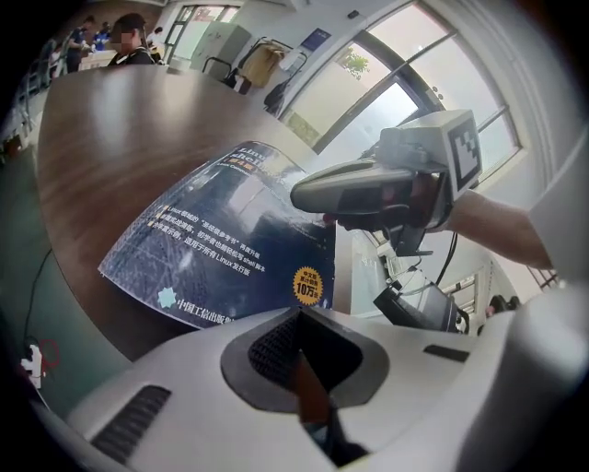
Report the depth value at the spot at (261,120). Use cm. around 42 cm
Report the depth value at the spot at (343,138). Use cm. around 216 cm
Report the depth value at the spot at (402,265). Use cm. around 241 cm
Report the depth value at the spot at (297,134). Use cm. around 239 cm
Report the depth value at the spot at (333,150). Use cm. around 235 cm
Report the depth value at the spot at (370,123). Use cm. around 186 cm
